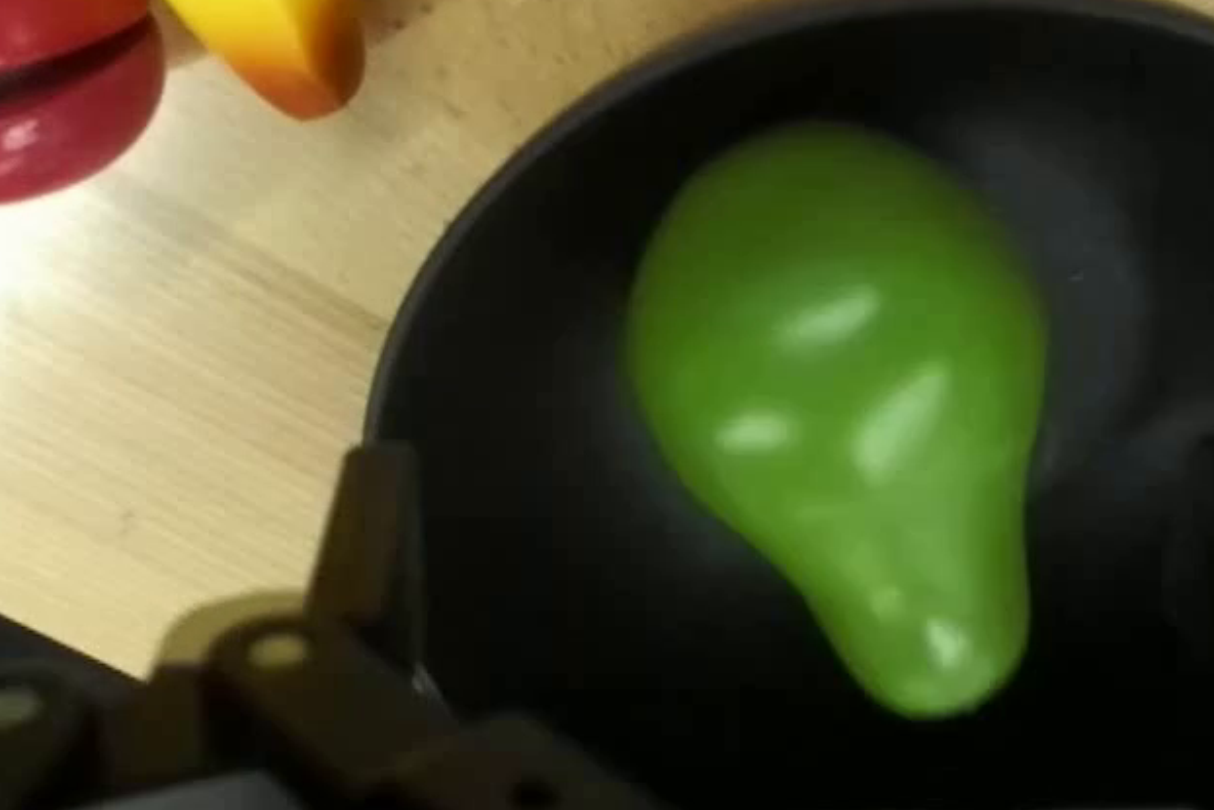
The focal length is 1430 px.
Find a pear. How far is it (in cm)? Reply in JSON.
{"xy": [836, 319], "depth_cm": 20.1}
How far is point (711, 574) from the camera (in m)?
0.280
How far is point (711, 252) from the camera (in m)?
0.209
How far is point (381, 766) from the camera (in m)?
0.094
